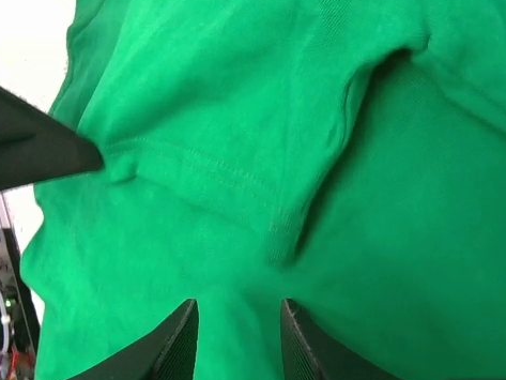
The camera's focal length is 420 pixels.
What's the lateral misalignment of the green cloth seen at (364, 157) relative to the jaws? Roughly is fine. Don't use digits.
thirty-eight millimetres right

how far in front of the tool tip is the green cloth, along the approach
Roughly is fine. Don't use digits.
twenty-two millimetres

